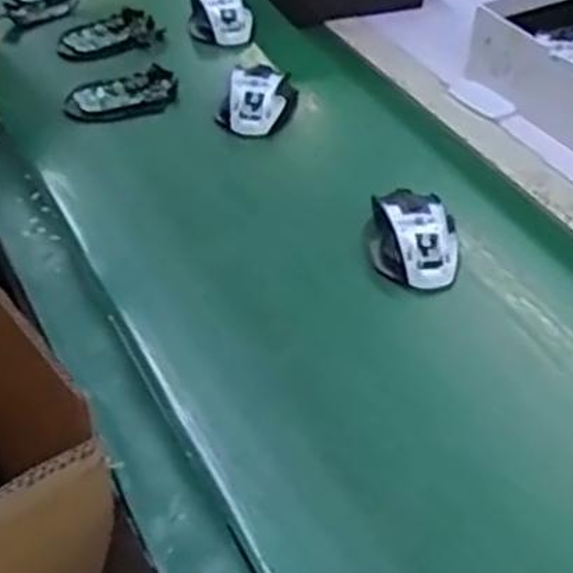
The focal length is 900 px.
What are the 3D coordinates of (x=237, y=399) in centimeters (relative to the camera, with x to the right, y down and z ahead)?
(-3.6, 8.3, 66.8)

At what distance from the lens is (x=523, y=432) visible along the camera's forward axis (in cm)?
64.2

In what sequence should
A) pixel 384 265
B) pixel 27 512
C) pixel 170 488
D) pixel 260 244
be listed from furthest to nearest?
pixel 260 244, pixel 384 265, pixel 170 488, pixel 27 512

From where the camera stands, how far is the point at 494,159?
886 mm

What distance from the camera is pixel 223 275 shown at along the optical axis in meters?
0.849

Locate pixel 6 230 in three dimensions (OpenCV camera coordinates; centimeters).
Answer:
(-23.5, -4.7, 76.5)

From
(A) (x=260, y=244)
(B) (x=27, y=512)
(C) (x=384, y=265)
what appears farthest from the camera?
(A) (x=260, y=244)

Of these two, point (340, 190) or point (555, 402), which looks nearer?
point (555, 402)

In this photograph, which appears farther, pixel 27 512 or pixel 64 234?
pixel 64 234

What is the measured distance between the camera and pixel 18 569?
56.4 centimetres

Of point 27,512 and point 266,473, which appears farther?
point 266,473

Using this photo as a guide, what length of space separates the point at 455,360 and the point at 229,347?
0.177 metres

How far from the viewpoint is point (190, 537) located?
55.9cm

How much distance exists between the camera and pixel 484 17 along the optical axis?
3.079 feet

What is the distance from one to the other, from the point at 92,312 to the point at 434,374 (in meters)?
0.265

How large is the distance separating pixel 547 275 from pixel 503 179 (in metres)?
0.145

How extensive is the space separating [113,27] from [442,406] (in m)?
0.604

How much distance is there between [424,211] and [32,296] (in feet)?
1.072

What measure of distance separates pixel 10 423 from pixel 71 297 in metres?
0.289

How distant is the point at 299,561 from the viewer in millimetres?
566

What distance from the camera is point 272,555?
1.858 feet

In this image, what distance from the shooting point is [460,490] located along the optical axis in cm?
61.6

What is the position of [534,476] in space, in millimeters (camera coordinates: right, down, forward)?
(169, 129, 616)
